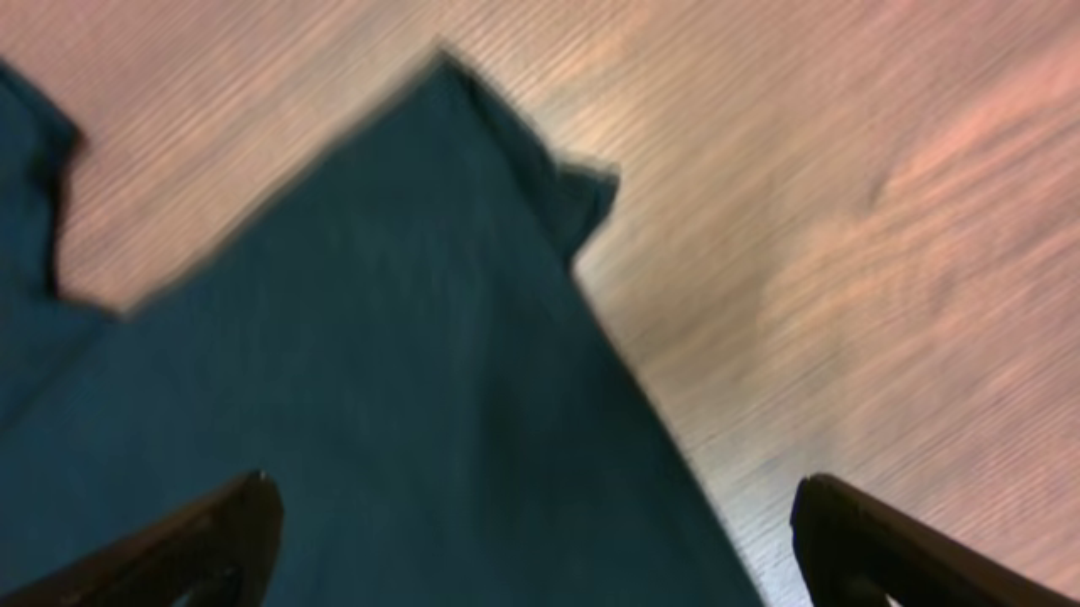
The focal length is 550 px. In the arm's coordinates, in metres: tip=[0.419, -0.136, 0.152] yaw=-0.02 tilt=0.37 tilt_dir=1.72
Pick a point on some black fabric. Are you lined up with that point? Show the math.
Black fabric: pixel (377, 359)
Going straight down, the gripper lands at: (558, 356)
Gap right in the image: about -0.086 m
Gap up in the image: about -0.004 m
Image right, in the arm's axes = (cos(yaw), sin(yaw)) = (cos(-0.02), sin(-0.02)) = (1.000, -0.020)
Image up, in the arm's axes = (-sin(yaw), cos(yaw)) = (0.020, 1.000)
Move = gap right * image right + gap up * image up = -0.086 * (1.000, -0.020) + (-0.004) * (0.020, 1.000) = (-0.086, -0.002) m
Goal = tip + move = (0.419, -0.136) + (-0.086, -0.002) = (0.333, -0.138) m
Distance to move = sqrt((-0.086)^2 + (-0.002)^2) = 0.086 m
Lined up (within 0.02 m)? 0.086 >= 0.02, so no
